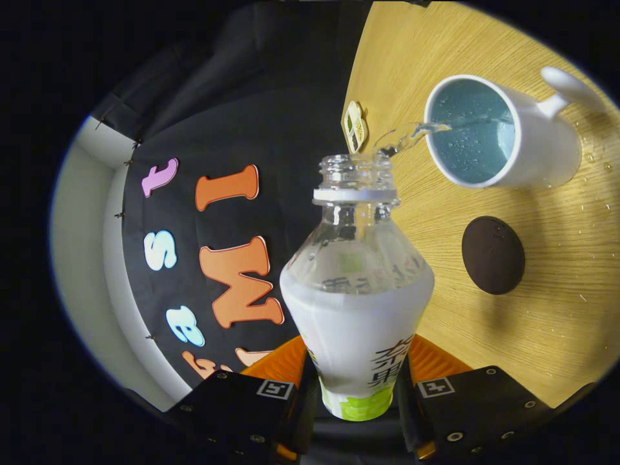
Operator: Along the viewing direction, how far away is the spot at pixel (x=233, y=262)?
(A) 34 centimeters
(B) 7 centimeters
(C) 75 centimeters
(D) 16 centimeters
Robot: C
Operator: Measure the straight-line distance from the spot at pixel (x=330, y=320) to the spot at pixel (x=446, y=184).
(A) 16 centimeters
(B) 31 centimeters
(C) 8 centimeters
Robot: B
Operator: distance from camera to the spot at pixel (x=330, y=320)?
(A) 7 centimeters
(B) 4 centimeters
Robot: A
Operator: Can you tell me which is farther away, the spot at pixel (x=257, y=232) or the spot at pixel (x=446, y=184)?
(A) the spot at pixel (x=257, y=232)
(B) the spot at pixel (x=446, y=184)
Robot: A
